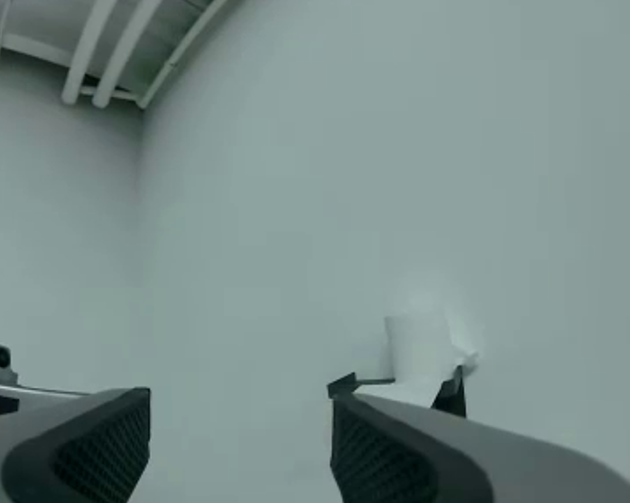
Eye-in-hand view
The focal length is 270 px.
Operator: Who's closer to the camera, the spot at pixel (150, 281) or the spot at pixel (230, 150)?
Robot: The spot at pixel (230, 150)
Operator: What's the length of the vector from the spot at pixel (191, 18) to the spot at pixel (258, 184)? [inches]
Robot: Approx. 52 in
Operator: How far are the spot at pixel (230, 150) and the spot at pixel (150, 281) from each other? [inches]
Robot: Approx. 25 in
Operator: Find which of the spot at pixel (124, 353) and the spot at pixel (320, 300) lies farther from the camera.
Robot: The spot at pixel (124, 353)
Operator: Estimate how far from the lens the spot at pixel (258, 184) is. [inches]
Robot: Approx. 26 in
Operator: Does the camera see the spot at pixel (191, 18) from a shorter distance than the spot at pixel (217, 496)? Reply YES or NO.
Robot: NO
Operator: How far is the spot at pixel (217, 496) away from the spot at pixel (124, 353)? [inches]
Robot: Approx. 26 in
